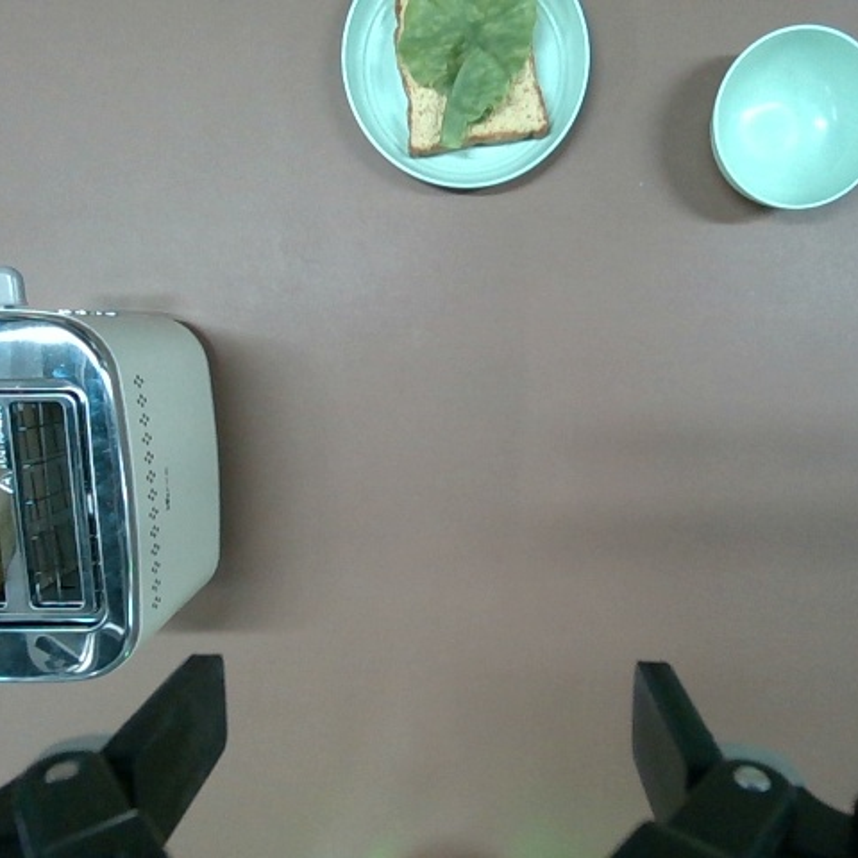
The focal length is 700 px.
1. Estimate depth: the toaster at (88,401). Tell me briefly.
43.7 centimeters from the camera.
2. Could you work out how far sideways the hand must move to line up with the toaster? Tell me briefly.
About 23.5 centimeters to the left.
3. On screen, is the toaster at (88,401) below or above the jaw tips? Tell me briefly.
The toaster at (88,401) appears above the jaw tips in the frame.
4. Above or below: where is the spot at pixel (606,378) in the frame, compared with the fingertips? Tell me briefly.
In the frame, the spot at pixel (606,378) is above the fingertips.
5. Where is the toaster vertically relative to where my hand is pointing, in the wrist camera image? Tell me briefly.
Nudge it 6.1 centimeters up.
